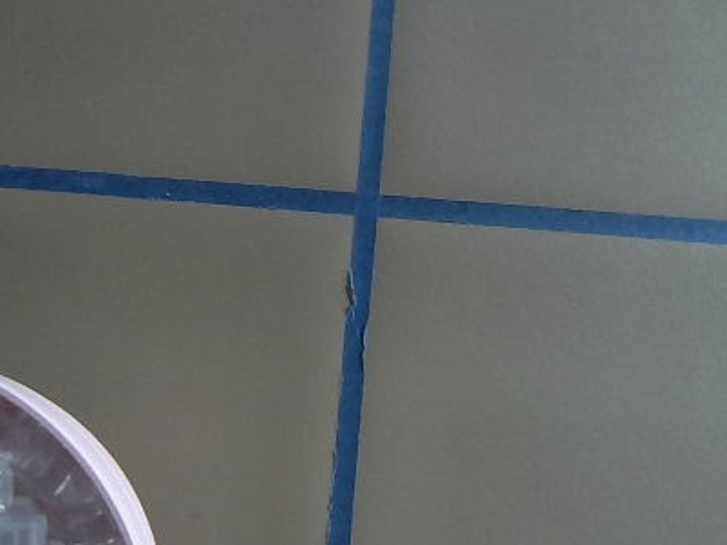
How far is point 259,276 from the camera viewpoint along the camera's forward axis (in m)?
0.367

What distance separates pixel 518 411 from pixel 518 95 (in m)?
0.138

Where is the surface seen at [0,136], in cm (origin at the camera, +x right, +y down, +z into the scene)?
(-16.3, -6.1, 37.3)

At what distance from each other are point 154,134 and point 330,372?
0.131 m

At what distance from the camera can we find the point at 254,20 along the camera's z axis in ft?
1.219

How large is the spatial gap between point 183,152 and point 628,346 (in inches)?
8.36

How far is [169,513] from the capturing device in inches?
14.35

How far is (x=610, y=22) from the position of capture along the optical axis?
367mm

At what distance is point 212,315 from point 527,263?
0.140 metres

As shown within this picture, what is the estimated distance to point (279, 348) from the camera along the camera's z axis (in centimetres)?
36.6

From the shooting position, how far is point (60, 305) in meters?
0.369

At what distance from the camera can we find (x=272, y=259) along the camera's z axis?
36.8 cm

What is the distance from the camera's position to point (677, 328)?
0.362 meters

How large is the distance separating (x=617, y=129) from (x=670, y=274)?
67mm

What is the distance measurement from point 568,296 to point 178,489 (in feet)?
0.622

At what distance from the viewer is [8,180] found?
372 millimetres

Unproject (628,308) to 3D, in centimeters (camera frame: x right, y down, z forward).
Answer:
(11.5, 1.6, 36.3)

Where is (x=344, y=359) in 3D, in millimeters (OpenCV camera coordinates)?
(-8, 38, 365)
